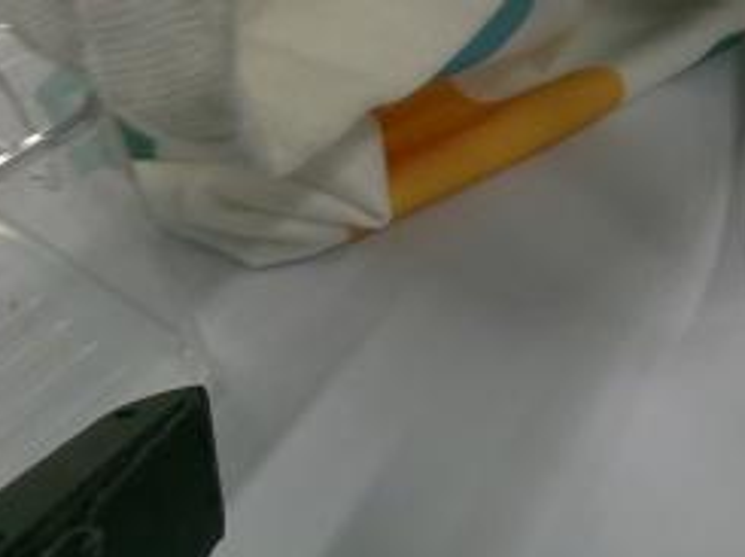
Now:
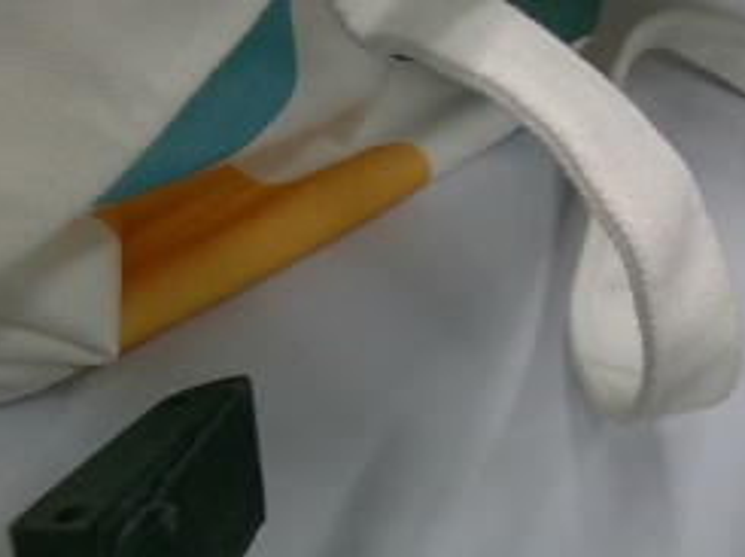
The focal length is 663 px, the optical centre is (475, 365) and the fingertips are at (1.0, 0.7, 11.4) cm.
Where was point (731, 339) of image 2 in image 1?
out of view
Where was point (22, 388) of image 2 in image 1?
[310, 248]
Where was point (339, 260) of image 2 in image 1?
[543, 168]
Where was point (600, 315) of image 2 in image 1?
out of view
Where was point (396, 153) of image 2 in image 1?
[595, 76]
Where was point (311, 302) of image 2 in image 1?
[522, 201]
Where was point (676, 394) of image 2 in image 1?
out of view
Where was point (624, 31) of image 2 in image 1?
out of view
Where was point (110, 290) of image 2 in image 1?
[382, 170]
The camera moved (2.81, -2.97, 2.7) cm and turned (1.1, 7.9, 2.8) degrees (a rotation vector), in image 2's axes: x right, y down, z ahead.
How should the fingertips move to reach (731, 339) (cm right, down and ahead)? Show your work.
Match in image 1: out of view, so can't triangulate
Depth by eye ~ 12.0 cm
Right of the camera = (x - centre x) * depth / focal length = (731 - 475) * 12.0 / 663 = 4.6 cm
Down from the camera = (y - centre y) * depth / focal length = (339 - 365) * 12.0 / 663 = -0.5 cm
Offset = (right, down, depth) - fingertips = (4.6, -0.5, 12.0) - (1.0, 0.7, 11.4) = (3.6, -1.2, 0.6) cm
Between the fingers? maybe
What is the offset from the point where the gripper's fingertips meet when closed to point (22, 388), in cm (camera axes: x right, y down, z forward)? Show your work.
Match in image 1: (310, 248)
Lens distortion: small
With the camera's turn undone = (310, 248) rotated by (-1.1, -7.9, -2.8) degrees = (204, 267)
Disparity in x = 204 - 22 = 182 px
Pixels from centre = 204 - 475 = -271 px
Depth = (focal length * move right - pixels from centre * move ahead) / disparity = (663 * 2.81 - (-271) * 2.7) / 182 = (1863.03 - (-731.7)) / 182 = 2594.73 / 182 = 14.3 cm
Right of the camera = (x - centre x) * depth / focal length = (22 - 475) * 14.3 / 663 = -9.8 cm
Down from the camera = (y - centre y) * depth / focal length = (388 - 365) * 14.3 / 663 = 0.5 cm
Offset = (right, down, depth) - fingertips = (-9.8, 0.5, 14.3) - (1.0, 0.7, 11.4) = (-10.8, -0.2, 2.9) cm
Between the fingers? no
